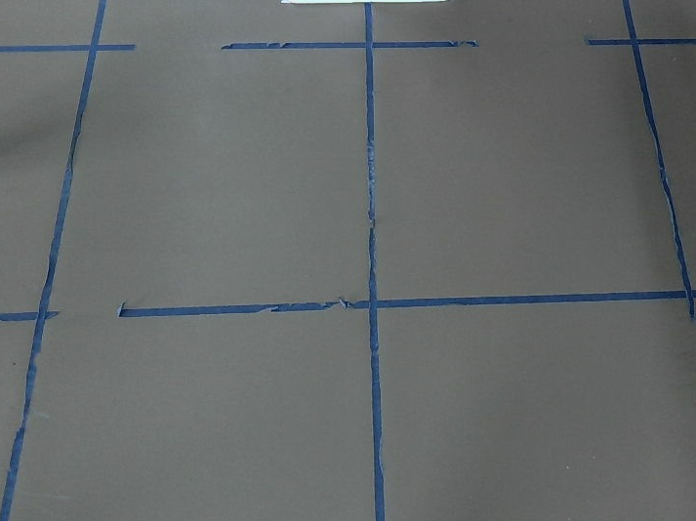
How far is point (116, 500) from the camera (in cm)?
73.2
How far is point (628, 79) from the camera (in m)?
0.995
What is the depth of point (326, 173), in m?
0.909
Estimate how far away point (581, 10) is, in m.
1.044
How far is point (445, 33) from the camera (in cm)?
101.1
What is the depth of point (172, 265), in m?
0.845
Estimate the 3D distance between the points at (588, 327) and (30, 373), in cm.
66.1
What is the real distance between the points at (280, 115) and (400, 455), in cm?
47.8
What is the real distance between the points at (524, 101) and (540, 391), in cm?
40.7
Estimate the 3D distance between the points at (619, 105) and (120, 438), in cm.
77.3
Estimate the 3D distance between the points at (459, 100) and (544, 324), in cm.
34.1
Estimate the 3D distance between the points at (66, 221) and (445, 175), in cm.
48.9
